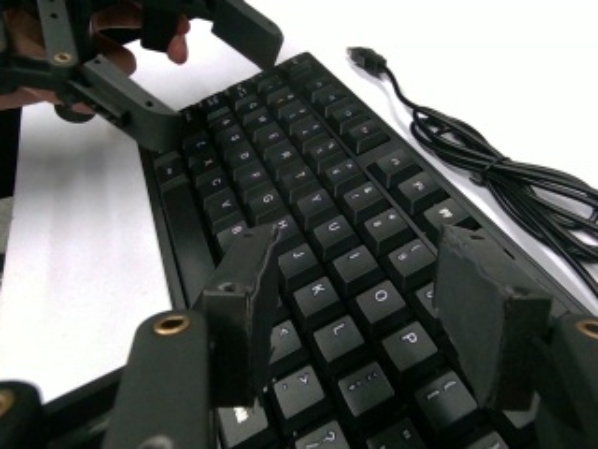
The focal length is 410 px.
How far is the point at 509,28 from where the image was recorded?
0.896 ft

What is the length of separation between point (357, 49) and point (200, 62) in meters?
0.14

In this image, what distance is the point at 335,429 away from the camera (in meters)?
0.12

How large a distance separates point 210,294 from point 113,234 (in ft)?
0.60

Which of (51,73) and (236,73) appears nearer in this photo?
(51,73)

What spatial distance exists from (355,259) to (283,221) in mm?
40

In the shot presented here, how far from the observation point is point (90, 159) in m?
0.29

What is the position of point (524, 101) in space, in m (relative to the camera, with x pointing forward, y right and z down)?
(0.222, 0.127, -0.069)

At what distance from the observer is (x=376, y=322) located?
0.14 metres

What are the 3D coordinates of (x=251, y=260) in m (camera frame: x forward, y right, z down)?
(0.082, -0.009, 0.007)

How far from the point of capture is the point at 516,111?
0.716 feet

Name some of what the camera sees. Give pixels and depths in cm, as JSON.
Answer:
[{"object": "USB plug", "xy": [367, 58], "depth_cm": 27.0}, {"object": "black keyboard", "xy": [324, 188], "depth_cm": 19.4}]

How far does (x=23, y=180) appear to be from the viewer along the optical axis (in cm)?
29.1

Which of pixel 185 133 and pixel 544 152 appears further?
pixel 185 133

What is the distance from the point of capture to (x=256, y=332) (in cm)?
7.5

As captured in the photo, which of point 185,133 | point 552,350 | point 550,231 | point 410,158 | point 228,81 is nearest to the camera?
point 552,350

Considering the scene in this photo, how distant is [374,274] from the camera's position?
152 mm

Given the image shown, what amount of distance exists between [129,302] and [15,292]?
0.07 meters
